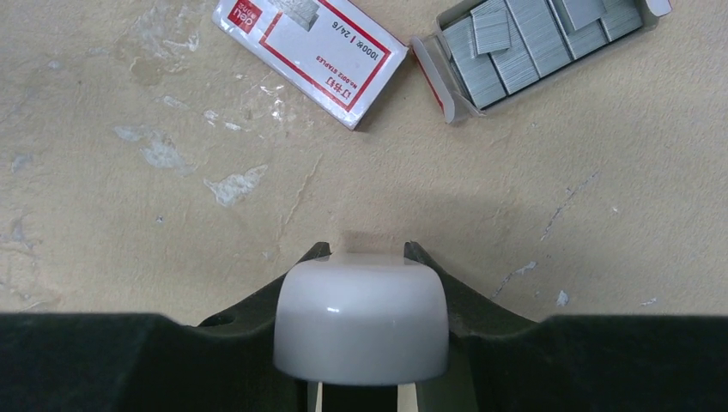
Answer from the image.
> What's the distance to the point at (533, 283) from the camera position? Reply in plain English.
The z-distance from the camera to the point at (533, 283) is 6.5 in.
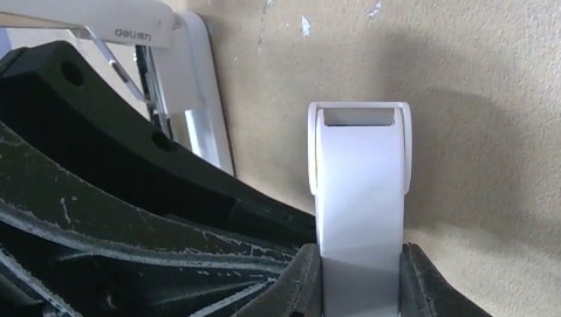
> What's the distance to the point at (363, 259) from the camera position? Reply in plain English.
The z-distance from the camera to the point at (363, 259) is 5.2 in.
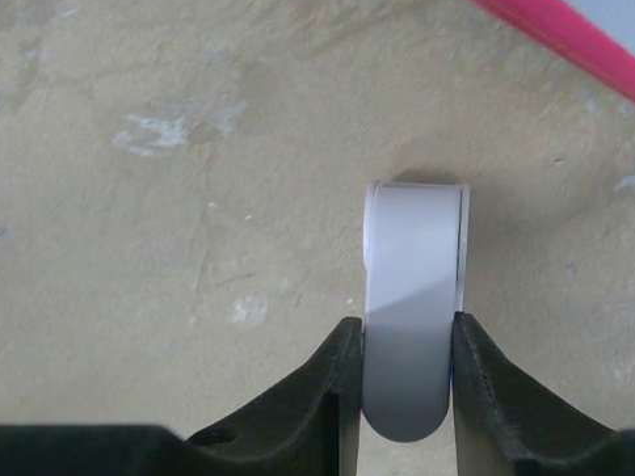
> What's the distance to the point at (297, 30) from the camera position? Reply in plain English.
The z-distance from the camera to the point at (297, 30) is 6.9 in.
